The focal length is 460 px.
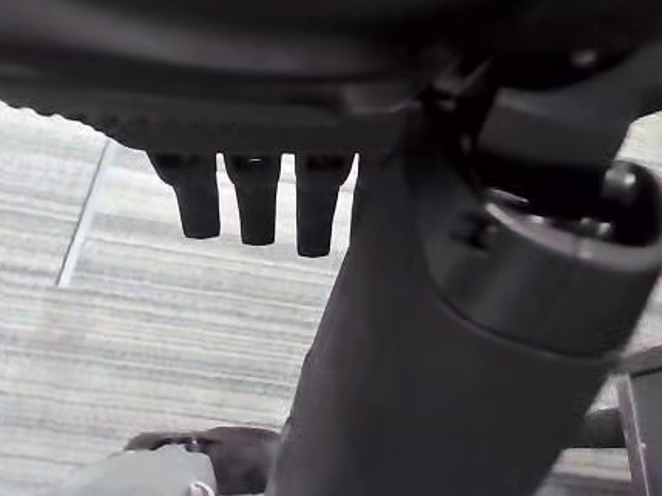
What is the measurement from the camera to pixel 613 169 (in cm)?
6.4

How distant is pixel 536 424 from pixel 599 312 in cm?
2.4

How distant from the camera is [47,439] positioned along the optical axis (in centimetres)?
50.0

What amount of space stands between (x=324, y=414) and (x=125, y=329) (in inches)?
21.23

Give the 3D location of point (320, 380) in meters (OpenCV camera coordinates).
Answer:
(-0.003, 0.031, 0.105)

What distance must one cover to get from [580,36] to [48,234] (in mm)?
683

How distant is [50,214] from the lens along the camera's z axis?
613 millimetres

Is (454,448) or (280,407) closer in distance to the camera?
(454,448)

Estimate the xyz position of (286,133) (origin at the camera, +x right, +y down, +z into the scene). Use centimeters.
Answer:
(-0.7, -1.7, 6.7)

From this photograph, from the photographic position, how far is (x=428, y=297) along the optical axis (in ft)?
0.23

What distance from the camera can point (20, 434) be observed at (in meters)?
0.49

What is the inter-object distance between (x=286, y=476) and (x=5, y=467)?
525 mm

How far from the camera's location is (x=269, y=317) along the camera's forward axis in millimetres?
624

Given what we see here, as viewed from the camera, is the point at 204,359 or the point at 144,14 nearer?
the point at 144,14

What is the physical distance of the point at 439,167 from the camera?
65 millimetres

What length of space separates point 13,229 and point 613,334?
702 millimetres

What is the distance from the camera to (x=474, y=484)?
87 millimetres

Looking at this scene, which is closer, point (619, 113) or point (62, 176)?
point (619, 113)

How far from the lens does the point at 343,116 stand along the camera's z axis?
62 mm

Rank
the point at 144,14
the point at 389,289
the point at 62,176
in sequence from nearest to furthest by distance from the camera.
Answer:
the point at 144,14
the point at 389,289
the point at 62,176

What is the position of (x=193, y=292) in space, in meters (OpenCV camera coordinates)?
(-0.185, 0.061, 0.613)

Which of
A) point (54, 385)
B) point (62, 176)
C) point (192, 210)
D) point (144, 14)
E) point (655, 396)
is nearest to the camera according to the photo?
point (144, 14)

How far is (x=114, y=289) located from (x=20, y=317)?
0.370ft
